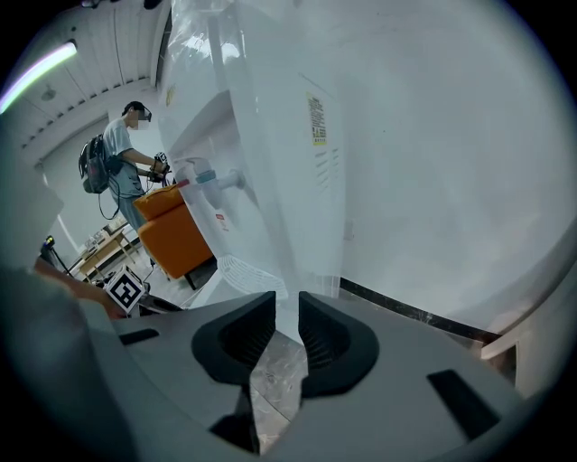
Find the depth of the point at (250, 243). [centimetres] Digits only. 25.8
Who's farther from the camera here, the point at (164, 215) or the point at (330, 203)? point at (164, 215)
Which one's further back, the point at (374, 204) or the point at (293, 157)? point at (374, 204)
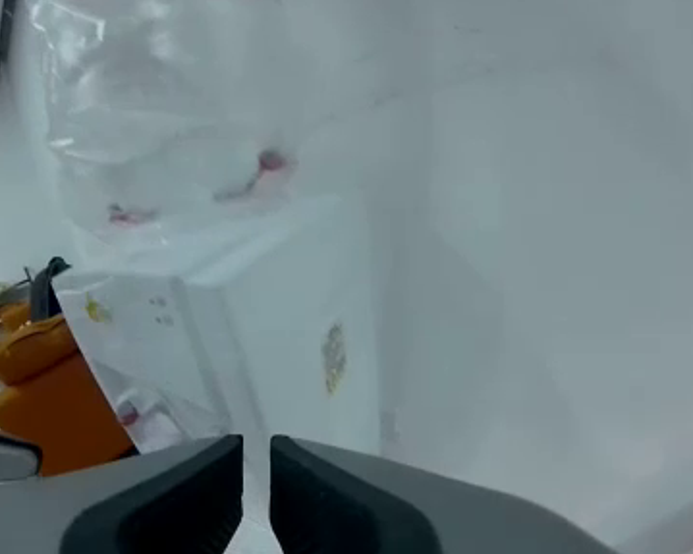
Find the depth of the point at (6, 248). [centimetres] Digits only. 129.5
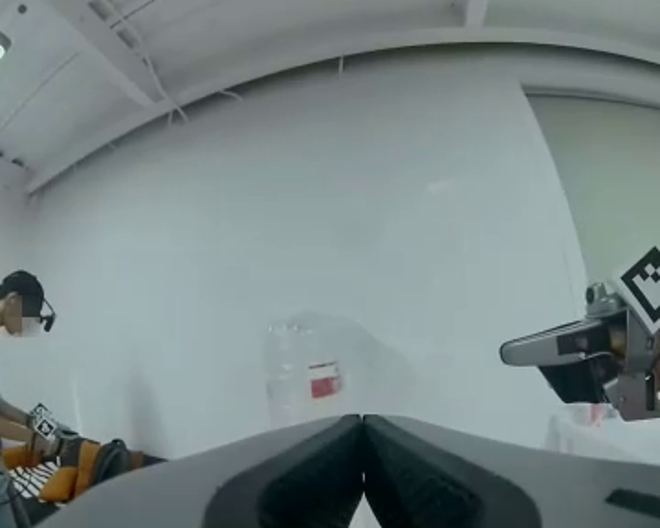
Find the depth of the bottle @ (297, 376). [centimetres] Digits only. 74.6
